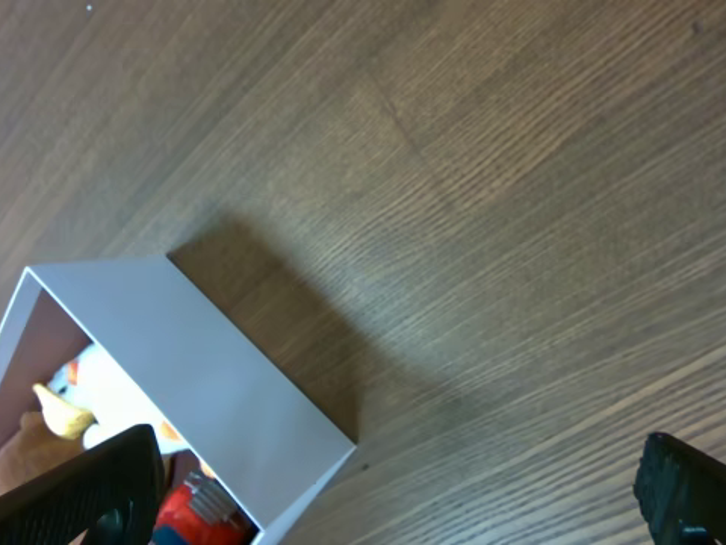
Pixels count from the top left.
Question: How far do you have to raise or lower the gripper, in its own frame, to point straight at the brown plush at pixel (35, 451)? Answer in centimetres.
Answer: down: 16.5cm

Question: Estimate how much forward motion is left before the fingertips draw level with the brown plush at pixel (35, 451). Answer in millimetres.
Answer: approximately 163mm

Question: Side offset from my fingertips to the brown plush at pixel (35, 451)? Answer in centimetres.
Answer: left: 24.1cm

